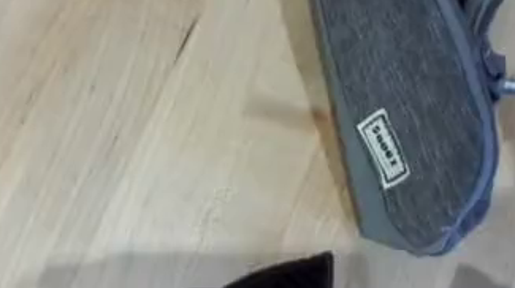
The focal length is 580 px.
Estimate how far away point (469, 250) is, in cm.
33.9
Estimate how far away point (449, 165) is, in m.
0.273
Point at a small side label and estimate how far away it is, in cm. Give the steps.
Pixel: (374, 128)
Edges: (369, 116), (399, 182)
Size in the image = sqrt((399 - 369)^2 + (182 - 116)^2) = 72 px
Real size ≈ 3.7 cm
Distance from the camera = focal length * real size / size in the image = 580 * 3.7 / 72 = 29.8 cm
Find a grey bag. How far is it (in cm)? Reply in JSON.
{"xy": [412, 65], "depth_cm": 27.0}
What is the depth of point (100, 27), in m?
0.320
